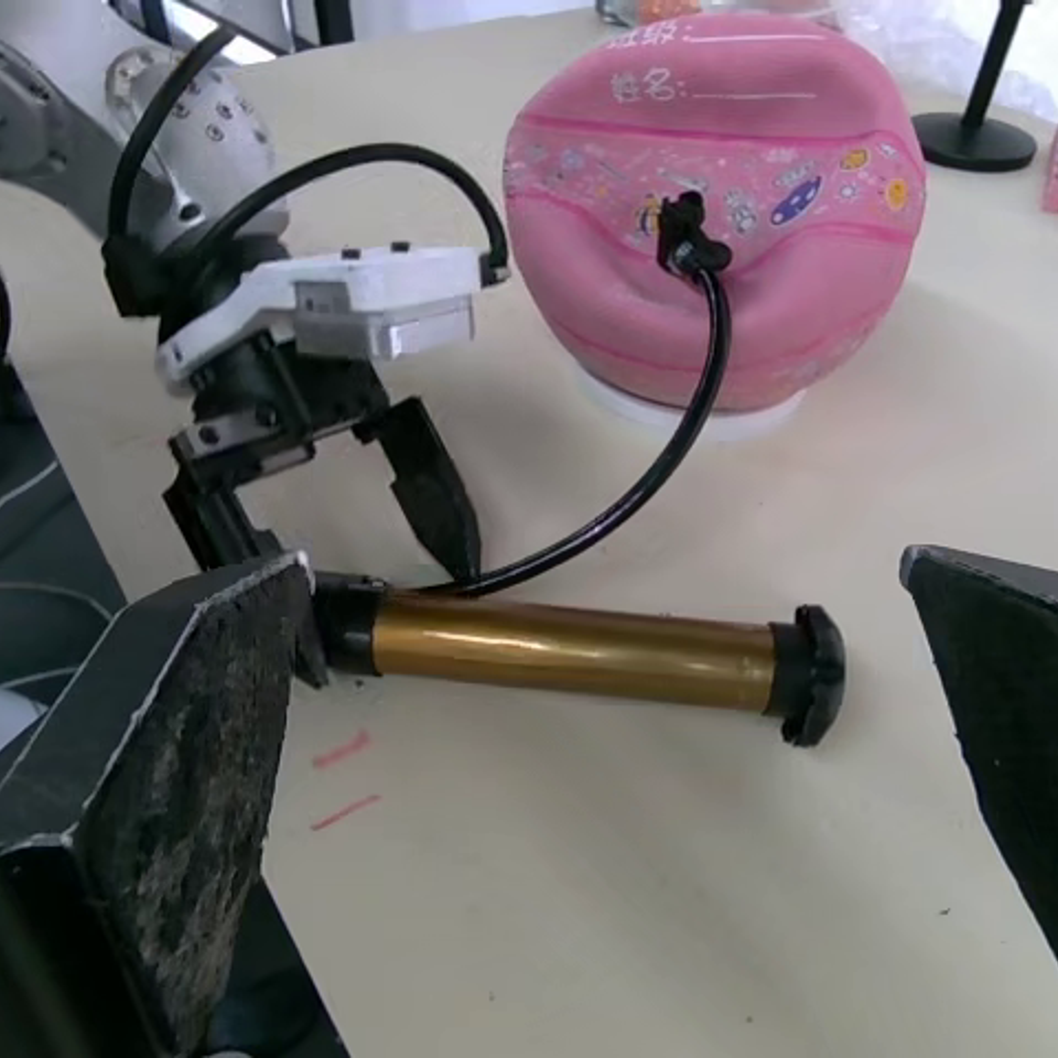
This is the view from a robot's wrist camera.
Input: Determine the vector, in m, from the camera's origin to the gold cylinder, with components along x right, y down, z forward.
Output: (-0.007, 0.038, 0.279)
